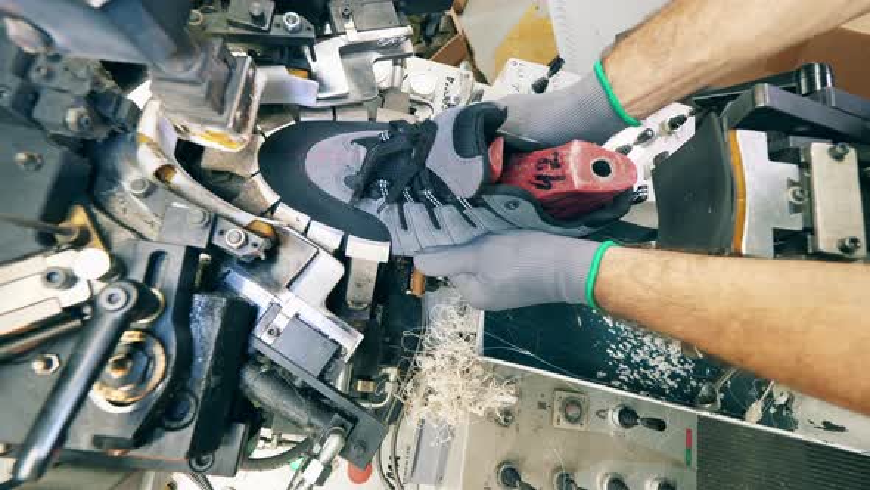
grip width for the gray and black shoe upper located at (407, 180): 118 millimeters
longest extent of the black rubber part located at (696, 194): 104 millimeters
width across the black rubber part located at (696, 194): 62 millimeters
